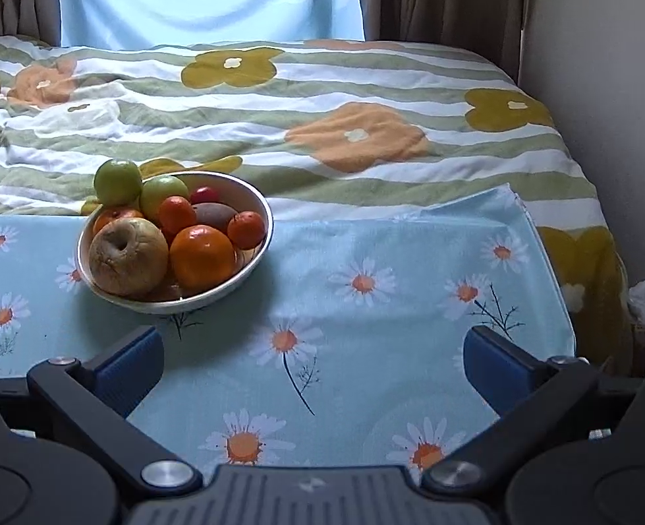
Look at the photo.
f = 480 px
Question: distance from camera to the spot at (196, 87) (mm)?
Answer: about 1181 mm

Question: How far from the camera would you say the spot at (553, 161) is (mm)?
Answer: about 872 mm

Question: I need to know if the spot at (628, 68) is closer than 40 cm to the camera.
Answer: no

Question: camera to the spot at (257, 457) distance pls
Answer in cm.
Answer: about 34.3 cm

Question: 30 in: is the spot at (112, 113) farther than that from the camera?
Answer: yes

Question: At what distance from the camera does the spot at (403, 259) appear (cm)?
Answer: about 49.3 cm

